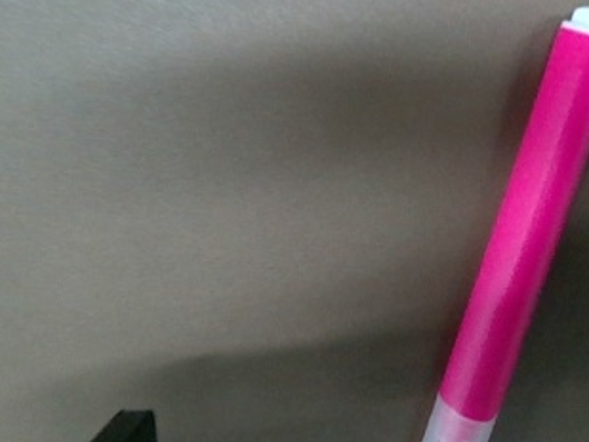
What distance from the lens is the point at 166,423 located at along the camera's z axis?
0.186 metres

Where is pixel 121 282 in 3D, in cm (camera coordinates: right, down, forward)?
(-3.7, 1.3, 17.3)

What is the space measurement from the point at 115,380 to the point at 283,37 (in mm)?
87

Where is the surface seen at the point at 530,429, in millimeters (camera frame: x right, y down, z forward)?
(59, 52, 182)

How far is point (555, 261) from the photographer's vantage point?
0.550ft

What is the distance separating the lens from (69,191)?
0.166 meters

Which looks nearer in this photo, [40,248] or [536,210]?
[536,210]

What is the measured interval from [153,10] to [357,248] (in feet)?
0.217

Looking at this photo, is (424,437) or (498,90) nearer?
(498,90)

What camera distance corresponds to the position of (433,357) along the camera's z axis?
0.578ft

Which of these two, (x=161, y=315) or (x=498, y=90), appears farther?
(x=161, y=315)

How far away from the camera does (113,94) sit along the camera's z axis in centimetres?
15.9

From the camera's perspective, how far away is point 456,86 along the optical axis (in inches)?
6.03

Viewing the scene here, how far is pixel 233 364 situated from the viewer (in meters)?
0.179

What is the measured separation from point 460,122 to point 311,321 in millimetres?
57

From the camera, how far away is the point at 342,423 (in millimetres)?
183

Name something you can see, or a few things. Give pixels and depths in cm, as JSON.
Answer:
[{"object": "pink marker", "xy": [532, 223], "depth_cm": 14.7}]
